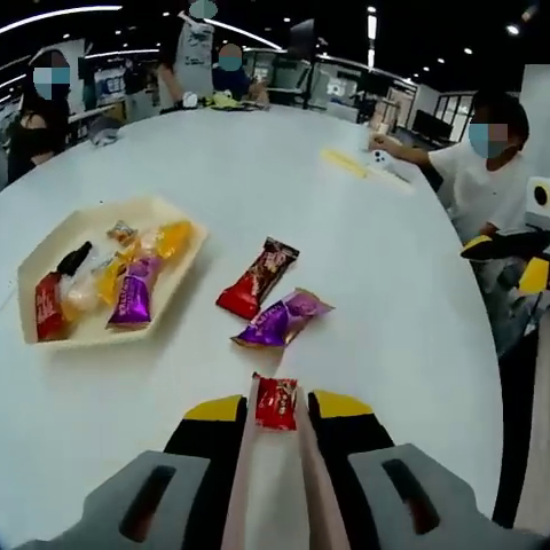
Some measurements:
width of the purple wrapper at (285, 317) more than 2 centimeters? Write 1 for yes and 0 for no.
1
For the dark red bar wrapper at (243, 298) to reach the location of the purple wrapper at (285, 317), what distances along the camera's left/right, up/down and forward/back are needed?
right 3.4 centimeters, down 1.3 centimeters and back 1.9 centimeters
